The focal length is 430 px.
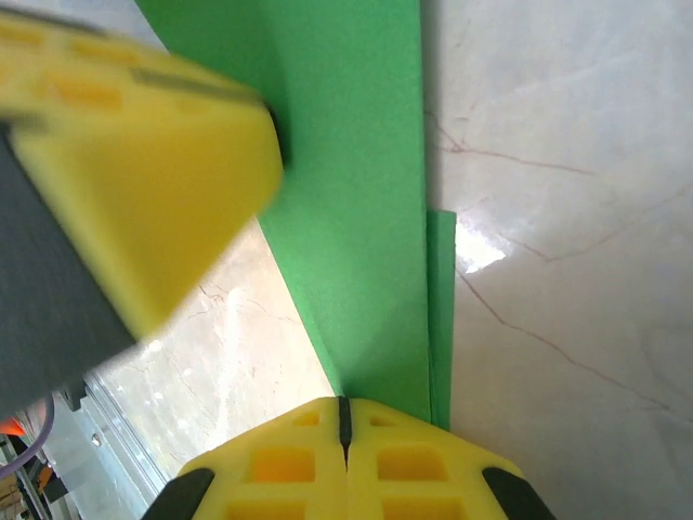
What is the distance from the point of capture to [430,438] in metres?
0.071

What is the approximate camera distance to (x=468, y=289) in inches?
2.54

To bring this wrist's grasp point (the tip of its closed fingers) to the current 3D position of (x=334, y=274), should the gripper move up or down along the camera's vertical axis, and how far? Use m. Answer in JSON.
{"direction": "up", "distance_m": 0.033}

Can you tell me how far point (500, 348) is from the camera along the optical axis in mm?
64

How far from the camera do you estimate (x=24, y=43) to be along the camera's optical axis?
6.5 centimetres

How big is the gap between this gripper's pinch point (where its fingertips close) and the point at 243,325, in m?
0.040

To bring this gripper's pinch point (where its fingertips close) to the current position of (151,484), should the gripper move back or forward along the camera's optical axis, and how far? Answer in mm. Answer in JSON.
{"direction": "forward", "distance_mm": 162}

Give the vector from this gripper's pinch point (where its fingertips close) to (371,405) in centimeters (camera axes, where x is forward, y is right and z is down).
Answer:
(-0.8, 0.5, -0.6)

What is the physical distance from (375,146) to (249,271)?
5.1 cm

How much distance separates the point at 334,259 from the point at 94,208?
0.136 ft

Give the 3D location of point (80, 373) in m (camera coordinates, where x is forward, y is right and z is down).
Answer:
(0.064, -0.040, 0.017)

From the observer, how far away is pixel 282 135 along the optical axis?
0.077 m

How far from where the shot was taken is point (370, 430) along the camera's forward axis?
0.075 meters

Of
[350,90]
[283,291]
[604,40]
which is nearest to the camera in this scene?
[604,40]

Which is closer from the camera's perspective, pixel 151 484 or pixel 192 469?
pixel 192 469

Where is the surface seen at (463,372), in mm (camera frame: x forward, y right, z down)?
(70, 20, 18)

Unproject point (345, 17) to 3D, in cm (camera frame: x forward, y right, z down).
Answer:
(6.1, 0.1, -3.5)

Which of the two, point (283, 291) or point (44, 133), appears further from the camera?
point (283, 291)

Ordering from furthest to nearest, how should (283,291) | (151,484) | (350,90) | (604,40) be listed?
(151,484), (283,291), (350,90), (604,40)

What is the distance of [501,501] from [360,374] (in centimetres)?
3.7

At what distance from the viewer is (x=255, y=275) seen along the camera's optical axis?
4.06 inches

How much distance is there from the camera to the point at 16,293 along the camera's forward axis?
0.053 metres

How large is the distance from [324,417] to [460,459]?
0.087 ft

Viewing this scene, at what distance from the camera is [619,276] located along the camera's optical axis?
50mm

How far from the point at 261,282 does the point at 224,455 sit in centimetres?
4.3

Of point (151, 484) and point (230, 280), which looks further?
point (151, 484)

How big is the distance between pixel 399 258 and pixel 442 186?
0.014 m
